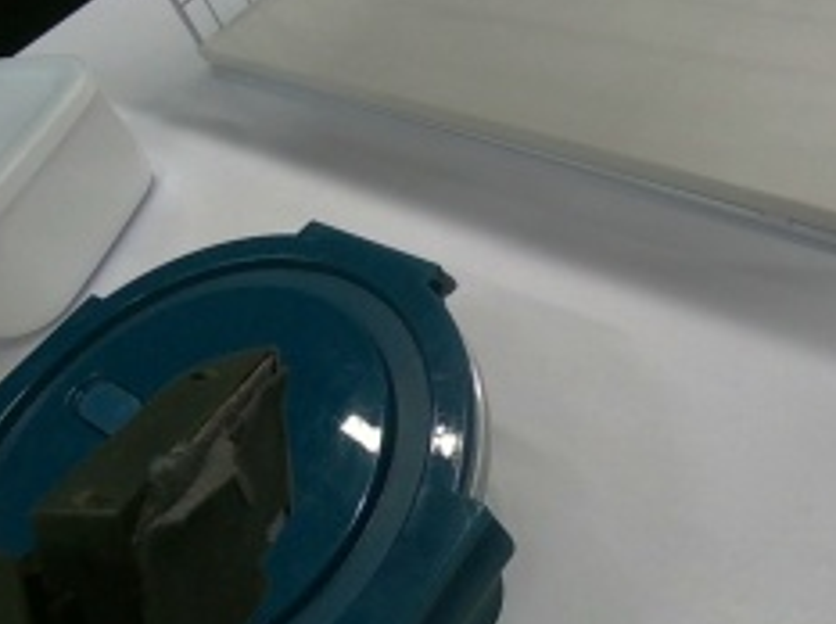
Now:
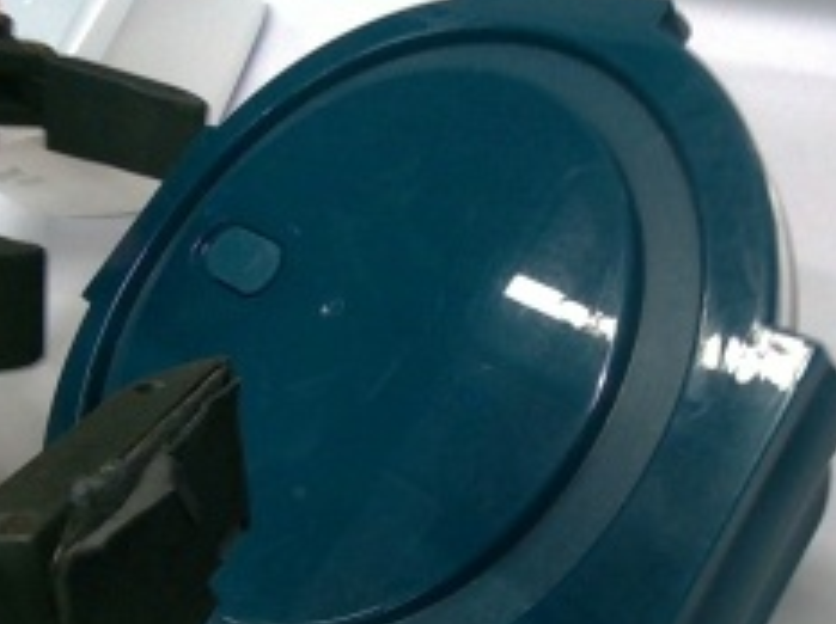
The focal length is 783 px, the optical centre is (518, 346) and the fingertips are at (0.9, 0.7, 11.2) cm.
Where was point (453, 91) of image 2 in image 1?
[285, 305]
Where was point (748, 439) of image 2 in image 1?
[433, 563]
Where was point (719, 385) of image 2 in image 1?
[423, 527]
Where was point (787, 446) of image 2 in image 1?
[458, 571]
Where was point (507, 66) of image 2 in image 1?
[326, 293]
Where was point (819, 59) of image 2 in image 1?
[565, 296]
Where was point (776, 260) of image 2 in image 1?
[472, 450]
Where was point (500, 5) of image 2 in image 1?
[329, 248]
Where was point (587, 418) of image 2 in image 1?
[347, 534]
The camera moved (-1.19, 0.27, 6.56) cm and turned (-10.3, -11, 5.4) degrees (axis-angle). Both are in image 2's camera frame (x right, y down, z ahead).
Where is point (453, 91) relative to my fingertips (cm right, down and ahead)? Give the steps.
Same point in image 1: (285, 305)
Lens distortion: small
Without the rotation = (285, 305) rotated by (10.3, 11, -5.4) degrees = (429, 180)
Shift in y = 180 - 91 = 89 px
Pixels from centre = 180 - 346 = -166 px
Depth = (focal length × move down - pixels from centre × move ahead) / shift = (783 × 0.27 - (-166) × 6.56) / 89 = (211.41 - (-1088.96)) / 89 = 1300.37 / 89 = 14.6 cm
Right of the camera = (x - centre x) × depth / focal length = (453 - 518) × 14.6 / 783 = -1.2 cm
Down from the camera = (y - centre y) × depth / focal length = (91 - 346) × 14.6 / 783 = -4.8 cm
From the fingertips = (right, down, depth) - fingertips = (-1.2, -4.8, 14.6) - (0.9, 0.7, 11.2) = (-2.1, -5.5, 3.4) cm
Would the fingertips close on that exact spot? no
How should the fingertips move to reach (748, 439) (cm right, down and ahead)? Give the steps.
Same point in image 1: (433, 563)
Lens distortion: small
Without the rotation = (433, 563) rotated by (10.3, 11, -5.4) degrees = (598, 417)
Shift in x = 598 - 748 = -150 px
Pixels from centre = 598 - 518 = 80 px
Depth = (focal length × move right - pixels from centre × move ahead) / shift = (783 × (-1.19) - 80 × 6.56) / (-150) = (-931.77 - 524.8) / (-150) = -1456.57 / (-150) = 9.7 cm
Right of the camera = (x - centre x) × depth / focal length = (748 - 518) × 9.7 / 783 = 2.8 cm
Down from the camera = (y - centre y) × depth / focal length = (439 - 346) × 9.7 / 783 = 1.2 cm
From the fingertips = (right, down, depth) - fingertips = (2.8, 1.2, 9.7) - (0.9, 0.7, 11.2) = (1.9, 0.5, -1.5) cm
Would the fingertips close on that exact spot? yes
